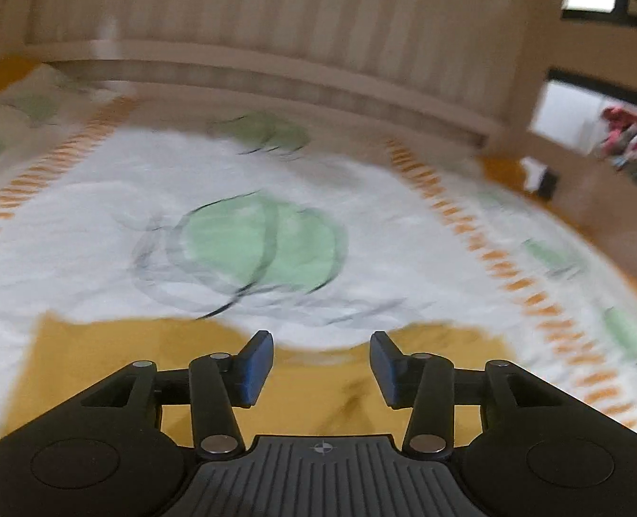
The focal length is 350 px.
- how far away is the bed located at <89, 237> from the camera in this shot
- 38.5 cm
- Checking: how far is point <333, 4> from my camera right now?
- 94.9 cm
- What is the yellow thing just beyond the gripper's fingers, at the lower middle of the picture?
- It looks like a flat piece of mustard-yellow fabric.
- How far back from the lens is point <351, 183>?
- 75.6 cm
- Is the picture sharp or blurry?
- Somewhat blurry beyond the gripper
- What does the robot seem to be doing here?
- Possibly making or tidying a bed
